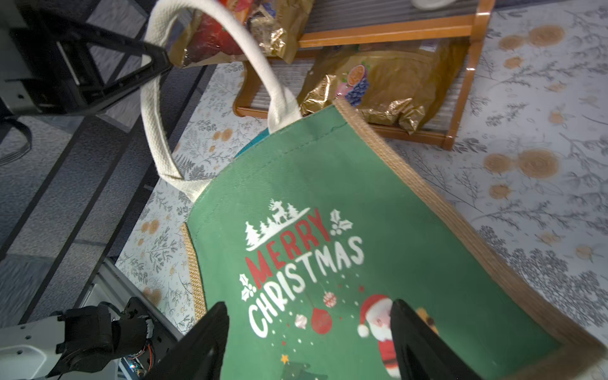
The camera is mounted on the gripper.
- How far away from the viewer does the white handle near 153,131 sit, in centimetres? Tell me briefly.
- The estimated depth of the white handle near 153,131 from the camera is 20.5cm.
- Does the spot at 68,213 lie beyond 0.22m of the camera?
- yes
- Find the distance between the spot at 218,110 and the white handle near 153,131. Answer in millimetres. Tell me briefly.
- Measured in 3D, the distance from the spot at 218,110 to the white handle near 153,131 is 482mm.
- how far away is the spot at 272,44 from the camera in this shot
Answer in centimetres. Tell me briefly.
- The camera sees the spot at 272,44 at a depth of 30.6cm.
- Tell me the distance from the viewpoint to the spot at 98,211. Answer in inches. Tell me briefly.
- The camera sees the spot at 98,211 at a depth of 23.4in.
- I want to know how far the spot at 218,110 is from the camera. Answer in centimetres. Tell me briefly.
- The estimated depth of the spot at 218,110 from the camera is 63.9cm.
